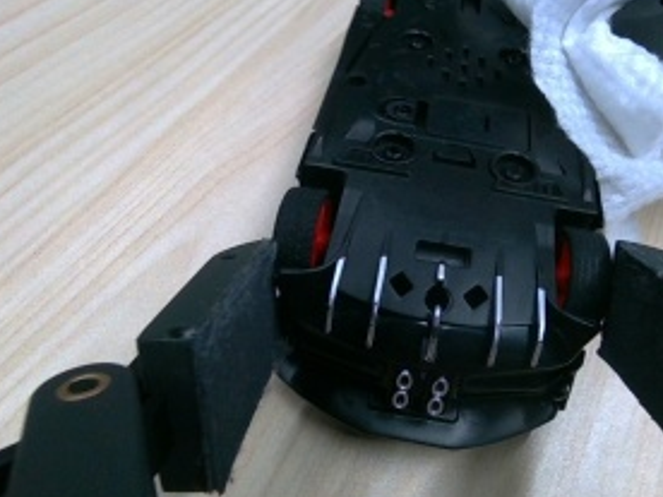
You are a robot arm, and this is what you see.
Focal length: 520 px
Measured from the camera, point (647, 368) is 7.9 centimetres away.
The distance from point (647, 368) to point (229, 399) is 6.5 centimetres.
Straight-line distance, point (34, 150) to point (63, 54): 4.3 centimetres.
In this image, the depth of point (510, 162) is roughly 9.9 centimetres.
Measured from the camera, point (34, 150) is 16.2 centimetres away.
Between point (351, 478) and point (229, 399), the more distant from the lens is point (351, 478).
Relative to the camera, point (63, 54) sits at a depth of 18.5 centimetres.
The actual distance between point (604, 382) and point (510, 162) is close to 6.5 centimetres.
